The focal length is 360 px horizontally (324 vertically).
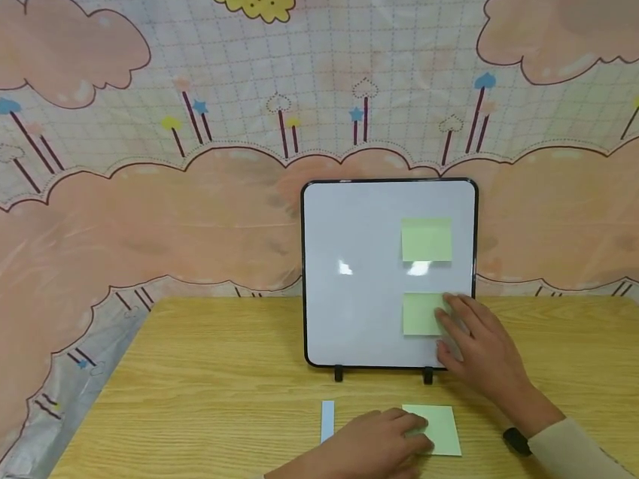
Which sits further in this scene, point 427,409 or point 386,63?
point 427,409

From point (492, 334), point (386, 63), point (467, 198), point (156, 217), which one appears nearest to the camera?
point (386, 63)

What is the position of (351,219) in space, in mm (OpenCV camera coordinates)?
(51, -35, 582)

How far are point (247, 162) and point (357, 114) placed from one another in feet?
0.586

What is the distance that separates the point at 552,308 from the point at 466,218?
0.325 m

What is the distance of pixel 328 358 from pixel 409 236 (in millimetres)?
263

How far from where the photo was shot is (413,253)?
56.9cm

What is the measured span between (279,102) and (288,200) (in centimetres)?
17.2

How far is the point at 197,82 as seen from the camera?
0.463 meters

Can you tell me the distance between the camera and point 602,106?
0.451 metres

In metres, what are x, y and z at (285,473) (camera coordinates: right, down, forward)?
(-0.037, 0.289, 0.393)

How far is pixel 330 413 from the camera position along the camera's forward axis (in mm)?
553

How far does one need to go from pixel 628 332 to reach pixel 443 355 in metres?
0.378

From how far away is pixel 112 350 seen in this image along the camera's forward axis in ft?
2.413

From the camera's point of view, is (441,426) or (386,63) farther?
(441,426)

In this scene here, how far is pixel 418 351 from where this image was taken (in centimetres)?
58.3

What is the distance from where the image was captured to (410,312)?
1.903 ft

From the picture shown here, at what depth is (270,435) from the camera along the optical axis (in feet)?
1.764

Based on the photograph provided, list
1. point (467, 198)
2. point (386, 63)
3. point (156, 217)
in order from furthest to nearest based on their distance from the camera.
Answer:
point (156, 217) > point (467, 198) > point (386, 63)

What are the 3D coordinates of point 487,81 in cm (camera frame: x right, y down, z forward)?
(21.3, -22.1, 45.8)

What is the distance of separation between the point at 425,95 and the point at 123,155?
1.441 ft

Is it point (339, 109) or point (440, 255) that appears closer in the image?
point (339, 109)

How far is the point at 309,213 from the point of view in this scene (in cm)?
58.8
